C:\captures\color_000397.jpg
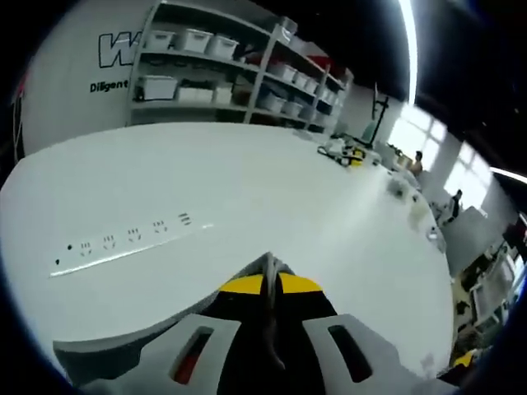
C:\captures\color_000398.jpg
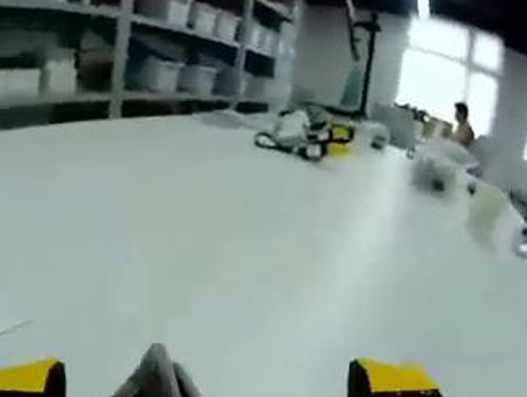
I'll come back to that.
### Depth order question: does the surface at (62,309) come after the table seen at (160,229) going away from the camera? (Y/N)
N

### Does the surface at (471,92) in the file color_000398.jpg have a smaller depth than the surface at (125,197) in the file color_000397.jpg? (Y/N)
N

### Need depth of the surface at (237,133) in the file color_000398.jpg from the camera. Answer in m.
1.014

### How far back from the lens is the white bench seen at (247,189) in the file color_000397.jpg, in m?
0.360

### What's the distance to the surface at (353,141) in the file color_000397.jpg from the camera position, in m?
1.492

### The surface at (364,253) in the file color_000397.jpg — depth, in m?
0.288

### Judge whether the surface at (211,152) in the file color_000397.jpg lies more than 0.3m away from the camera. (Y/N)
Y

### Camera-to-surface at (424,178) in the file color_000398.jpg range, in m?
0.819

